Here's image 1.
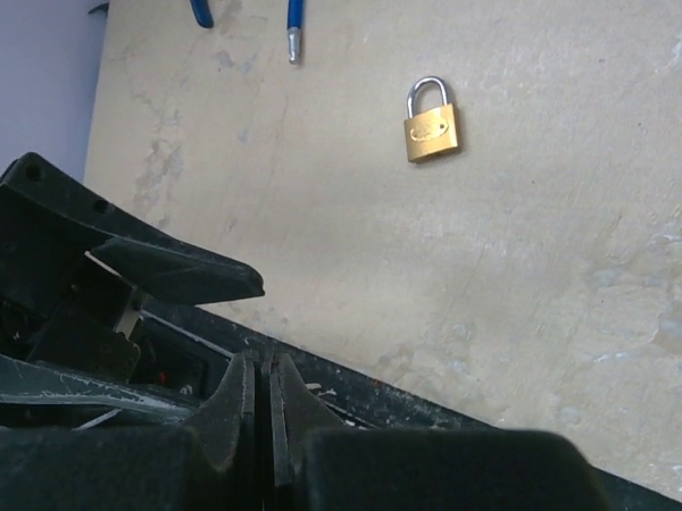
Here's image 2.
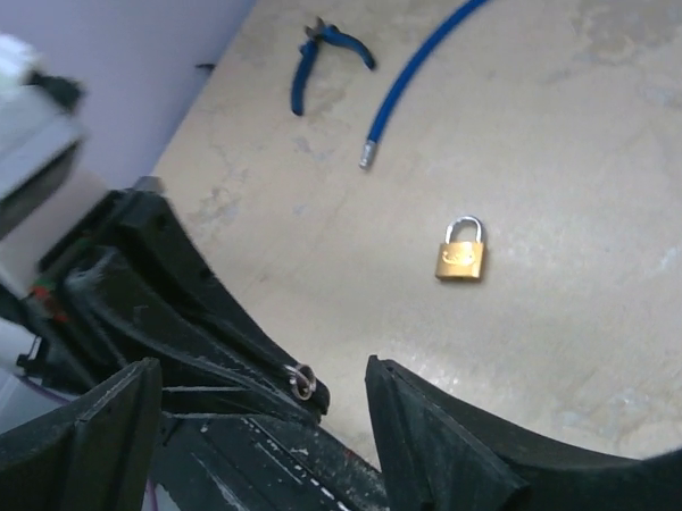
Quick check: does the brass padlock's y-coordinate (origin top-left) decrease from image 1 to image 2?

no

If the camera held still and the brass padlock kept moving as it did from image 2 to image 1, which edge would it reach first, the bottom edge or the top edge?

the top edge

